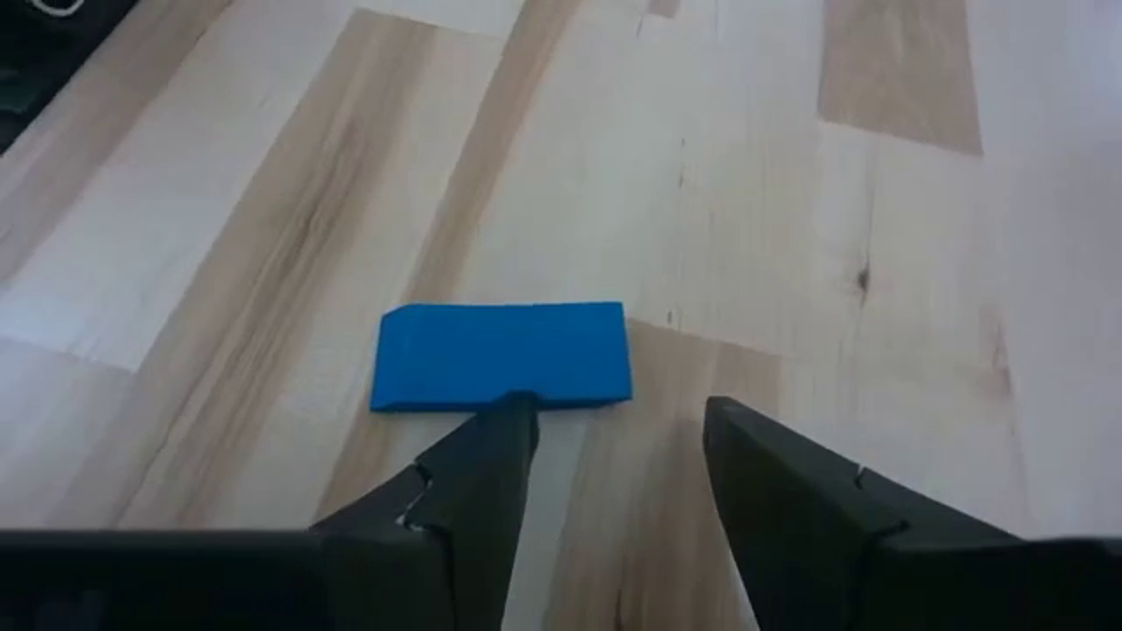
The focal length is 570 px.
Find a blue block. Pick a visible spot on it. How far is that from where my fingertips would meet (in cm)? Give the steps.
Where the fingertips would meet: pixel (618, 416), depth ~ 10.9 cm
Blue block: pixel (502, 358), depth ~ 9.9 cm
Forward = object depth - fingertip depth = 9.9 - 10.9 = -1.0 cm
Right of the fingertips ~ -2.1 cm
Down from the fingertips ~ -1.2 cm
Total distance = sqrt(forward**2 + right**2 + down**2) = sqrt((-1.0)**2 + (-2.1)**2 + (-1.2)**2) = 2.6 cm
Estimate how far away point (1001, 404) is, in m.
0.108
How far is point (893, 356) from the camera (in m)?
0.110
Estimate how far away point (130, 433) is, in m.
0.093
